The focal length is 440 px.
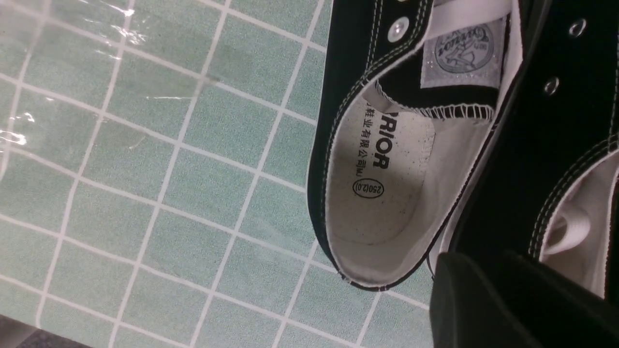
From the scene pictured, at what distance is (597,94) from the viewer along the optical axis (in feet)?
0.53

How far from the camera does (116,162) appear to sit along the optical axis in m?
0.27

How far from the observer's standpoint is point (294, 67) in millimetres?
252

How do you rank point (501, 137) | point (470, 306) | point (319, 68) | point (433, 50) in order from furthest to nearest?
point (319, 68) > point (501, 137) > point (433, 50) > point (470, 306)

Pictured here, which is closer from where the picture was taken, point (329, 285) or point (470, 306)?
point (470, 306)

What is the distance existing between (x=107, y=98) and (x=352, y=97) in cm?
16.2

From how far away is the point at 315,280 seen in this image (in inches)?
10.87

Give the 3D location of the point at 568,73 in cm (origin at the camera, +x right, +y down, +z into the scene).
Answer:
(10.2, -4.2, 17.4)

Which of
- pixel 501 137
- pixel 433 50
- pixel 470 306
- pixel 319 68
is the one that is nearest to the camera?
pixel 470 306

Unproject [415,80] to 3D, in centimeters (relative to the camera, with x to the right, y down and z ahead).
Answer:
(4.1, -3.9, 17.3)

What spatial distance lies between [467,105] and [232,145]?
0.15m

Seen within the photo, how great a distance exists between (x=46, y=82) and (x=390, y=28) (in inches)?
8.31

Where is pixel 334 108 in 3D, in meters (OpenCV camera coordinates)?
(0.010, -0.031, 0.194)

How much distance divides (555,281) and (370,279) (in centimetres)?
9.2

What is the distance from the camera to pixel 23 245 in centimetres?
27.8

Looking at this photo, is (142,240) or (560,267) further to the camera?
(142,240)

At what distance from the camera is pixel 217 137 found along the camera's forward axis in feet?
0.86

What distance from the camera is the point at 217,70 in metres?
0.26

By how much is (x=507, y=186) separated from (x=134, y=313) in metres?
0.23

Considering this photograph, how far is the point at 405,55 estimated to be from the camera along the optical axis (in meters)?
0.16

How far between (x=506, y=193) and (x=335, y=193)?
0.283 ft

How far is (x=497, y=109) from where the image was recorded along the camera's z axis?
161mm

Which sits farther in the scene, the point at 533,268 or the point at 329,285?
the point at 329,285
